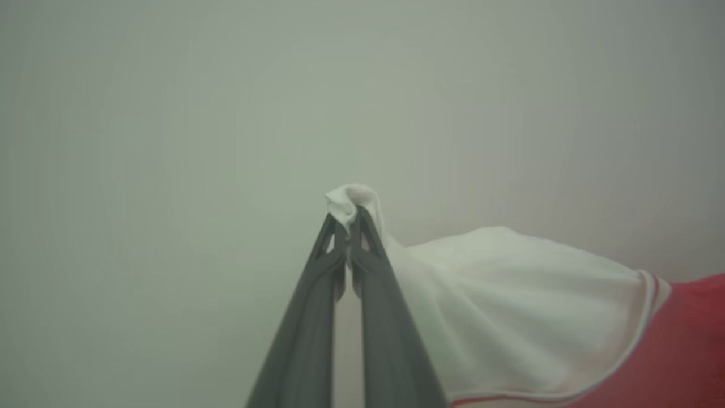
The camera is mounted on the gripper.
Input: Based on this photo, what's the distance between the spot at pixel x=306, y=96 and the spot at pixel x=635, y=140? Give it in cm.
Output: 26.1 cm.
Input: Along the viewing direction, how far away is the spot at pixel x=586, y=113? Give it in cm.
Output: 20.9 cm.
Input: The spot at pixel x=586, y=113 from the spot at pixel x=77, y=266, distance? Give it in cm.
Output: 41.0 cm.
